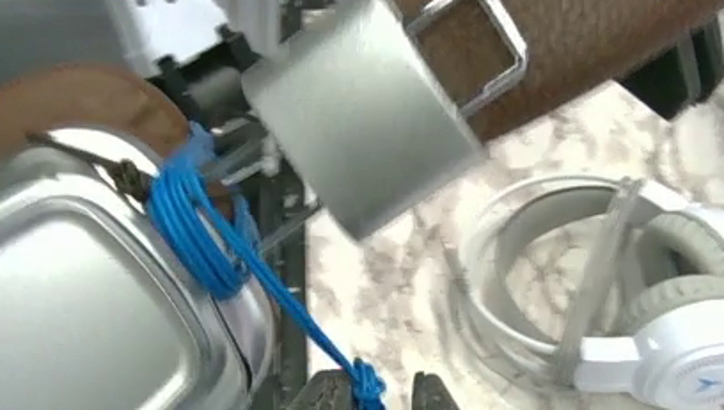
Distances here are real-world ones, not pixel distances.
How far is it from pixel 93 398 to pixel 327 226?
49.7cm

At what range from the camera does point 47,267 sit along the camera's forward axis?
131 millimetres

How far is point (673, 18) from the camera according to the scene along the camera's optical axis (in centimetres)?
11.5

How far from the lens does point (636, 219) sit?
22.06 inches

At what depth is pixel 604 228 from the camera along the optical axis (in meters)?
0.566

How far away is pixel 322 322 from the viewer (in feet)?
1.878

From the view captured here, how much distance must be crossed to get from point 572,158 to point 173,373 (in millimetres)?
585

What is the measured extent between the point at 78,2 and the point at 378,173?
2.505 feet

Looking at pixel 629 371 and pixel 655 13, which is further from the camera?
pixel 629 371

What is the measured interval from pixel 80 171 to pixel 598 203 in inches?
20.02

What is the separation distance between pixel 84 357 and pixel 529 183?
0.502 meters

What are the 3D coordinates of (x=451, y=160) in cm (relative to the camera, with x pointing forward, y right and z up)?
(11.2, 1.3, 0.6)

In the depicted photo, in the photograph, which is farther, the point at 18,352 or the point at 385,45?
the point at 18,352

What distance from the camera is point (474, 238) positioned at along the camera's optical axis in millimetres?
608

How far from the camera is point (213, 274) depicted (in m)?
0.130

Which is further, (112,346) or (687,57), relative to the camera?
(687,57)

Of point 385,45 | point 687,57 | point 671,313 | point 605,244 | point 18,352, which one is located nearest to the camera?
point 385,45

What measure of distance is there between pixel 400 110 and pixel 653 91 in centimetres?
12.6

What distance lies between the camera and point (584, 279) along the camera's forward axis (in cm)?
53.5

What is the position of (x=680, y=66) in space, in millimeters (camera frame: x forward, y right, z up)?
(201, 84, 36)

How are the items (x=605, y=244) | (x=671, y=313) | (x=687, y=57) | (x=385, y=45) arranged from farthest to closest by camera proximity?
(x=605, y=244)
(x=671, y=313)
(x=687, y=57)
(x=385, y=45)

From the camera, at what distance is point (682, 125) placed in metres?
0.693

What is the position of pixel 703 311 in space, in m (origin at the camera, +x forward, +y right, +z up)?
(0.460, 0.212, -0.066)
